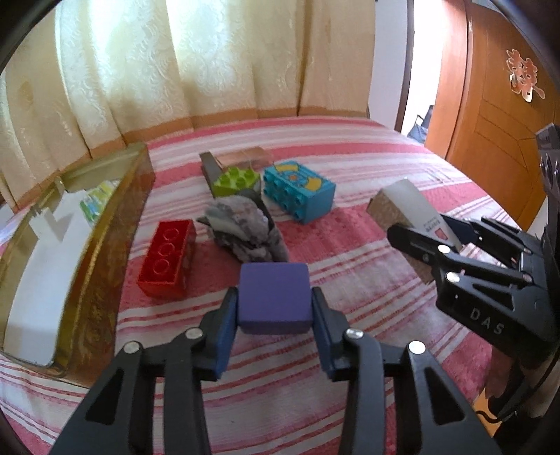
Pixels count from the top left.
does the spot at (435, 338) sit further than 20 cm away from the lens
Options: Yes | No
No
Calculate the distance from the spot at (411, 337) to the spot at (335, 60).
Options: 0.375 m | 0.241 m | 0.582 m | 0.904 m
0.582 m
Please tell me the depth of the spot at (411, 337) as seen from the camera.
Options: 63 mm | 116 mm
116 mm
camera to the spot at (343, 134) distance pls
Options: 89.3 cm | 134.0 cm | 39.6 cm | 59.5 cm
39.6 cm
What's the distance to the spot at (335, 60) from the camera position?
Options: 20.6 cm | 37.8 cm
37.8 cm
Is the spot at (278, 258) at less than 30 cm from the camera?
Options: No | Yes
Yes
